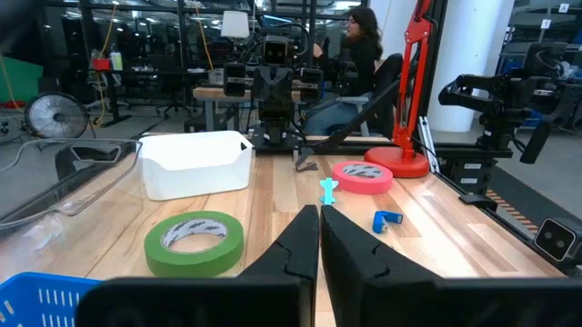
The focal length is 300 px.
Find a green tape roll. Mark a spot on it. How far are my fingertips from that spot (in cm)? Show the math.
Where the fingertips would meet: at (320, 218), depth ≈ 11.0 cm
Green tape roll: at (170, 263), depth ≈ 32.0 cm
Ahead = object depth − fingertip depth = 32.0 − 11.0 = 21.0 cm
Right of the fingertips ≈ -14.4 cm
Down from the fingertips ≈ 8.7 cm
Straight-line distance = √(ahead² + right² + down²) = √(21.0² + (-14.4)² + 8.7²) = 26.9 cm
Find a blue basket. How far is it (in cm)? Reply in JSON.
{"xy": [39, 295], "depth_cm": 24.8}
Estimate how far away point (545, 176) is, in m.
2.948
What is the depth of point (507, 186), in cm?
268.2
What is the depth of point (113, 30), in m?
4.139
